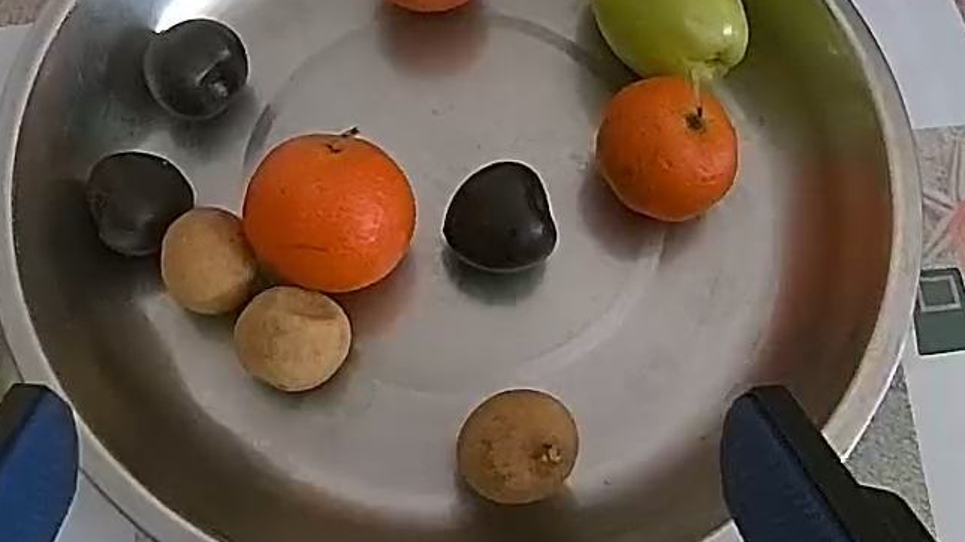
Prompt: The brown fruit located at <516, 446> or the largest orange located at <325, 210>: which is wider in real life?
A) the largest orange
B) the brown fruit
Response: A

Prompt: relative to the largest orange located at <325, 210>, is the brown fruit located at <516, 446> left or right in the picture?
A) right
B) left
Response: A

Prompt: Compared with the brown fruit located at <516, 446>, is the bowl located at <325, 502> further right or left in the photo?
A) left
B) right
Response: A

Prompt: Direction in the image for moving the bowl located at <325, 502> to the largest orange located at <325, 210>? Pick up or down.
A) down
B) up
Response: B

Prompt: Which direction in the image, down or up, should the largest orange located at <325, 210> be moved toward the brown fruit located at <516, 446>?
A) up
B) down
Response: B

